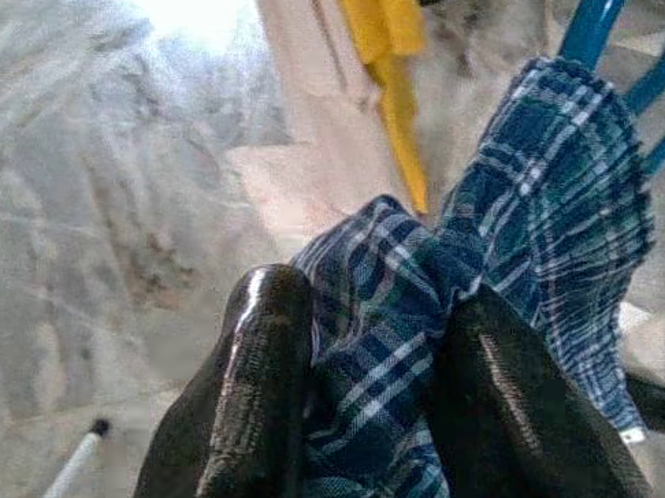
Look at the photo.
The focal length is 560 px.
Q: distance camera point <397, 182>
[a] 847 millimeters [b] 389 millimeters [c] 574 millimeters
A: a
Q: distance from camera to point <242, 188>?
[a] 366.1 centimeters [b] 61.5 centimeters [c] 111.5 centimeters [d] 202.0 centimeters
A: c
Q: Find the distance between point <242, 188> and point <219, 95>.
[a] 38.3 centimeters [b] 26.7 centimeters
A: b
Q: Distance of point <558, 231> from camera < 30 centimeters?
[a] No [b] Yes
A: b
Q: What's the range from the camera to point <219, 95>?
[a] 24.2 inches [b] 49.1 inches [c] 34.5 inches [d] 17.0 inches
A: b
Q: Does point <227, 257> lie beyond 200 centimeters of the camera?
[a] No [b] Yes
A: a
